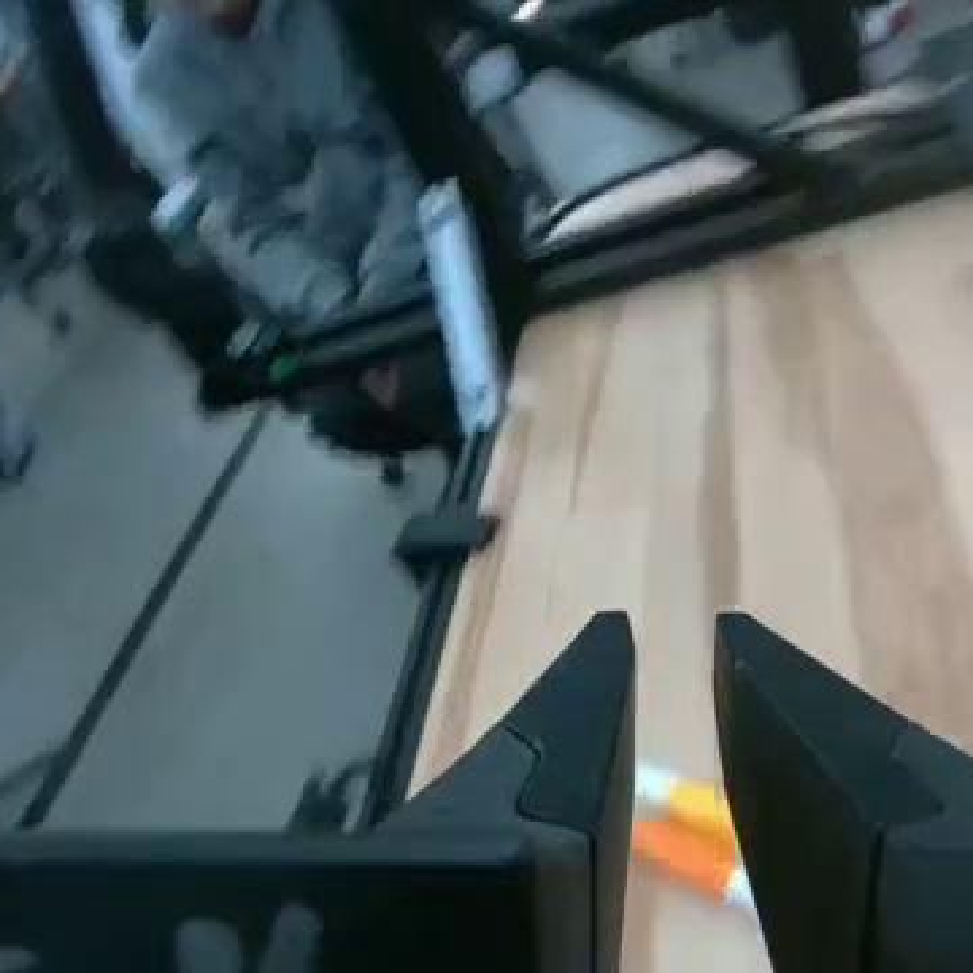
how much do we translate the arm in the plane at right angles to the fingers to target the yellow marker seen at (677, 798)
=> 2.0 centimeters to the right; 14.9 centimeters down
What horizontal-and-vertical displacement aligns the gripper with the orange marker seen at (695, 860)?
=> 2.5 centimeters to the right; 15.6 centimeters down
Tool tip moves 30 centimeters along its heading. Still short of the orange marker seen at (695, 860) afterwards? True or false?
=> false
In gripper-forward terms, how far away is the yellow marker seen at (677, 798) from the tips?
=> 14.8 centimeters
